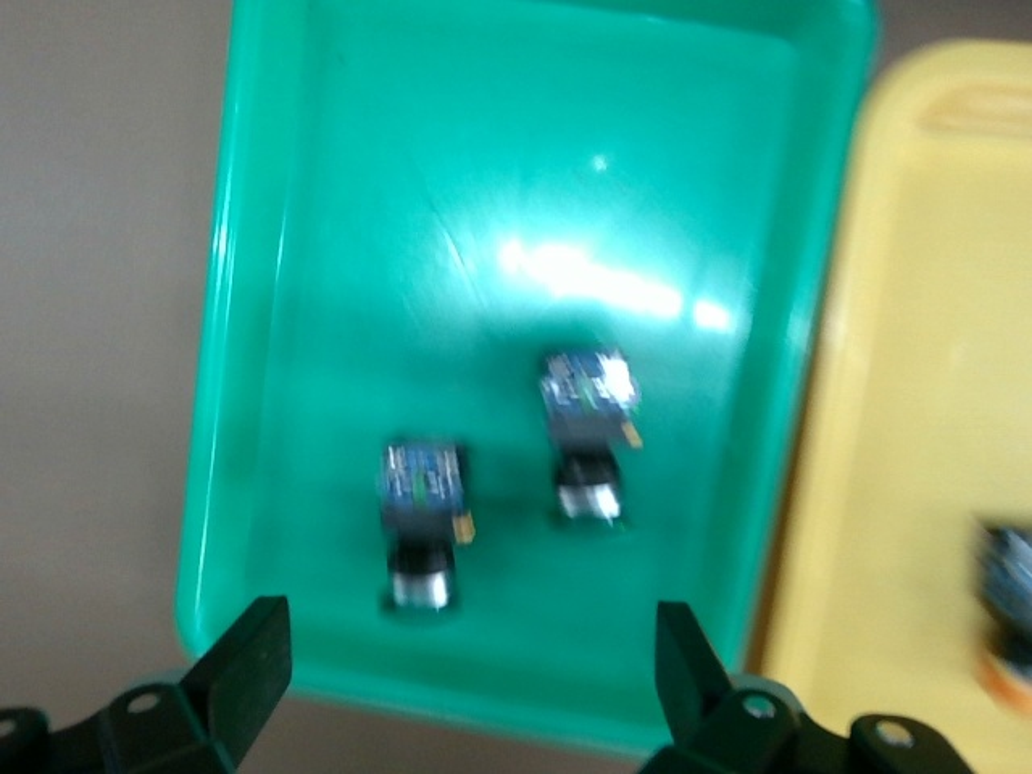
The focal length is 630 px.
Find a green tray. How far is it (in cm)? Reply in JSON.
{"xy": [471, 186], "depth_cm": 27.5}
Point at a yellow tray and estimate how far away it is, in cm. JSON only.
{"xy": [915, 447], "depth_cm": 27.6}
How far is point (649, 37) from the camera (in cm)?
26.4
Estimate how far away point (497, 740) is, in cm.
30.6
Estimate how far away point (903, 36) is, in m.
0.259
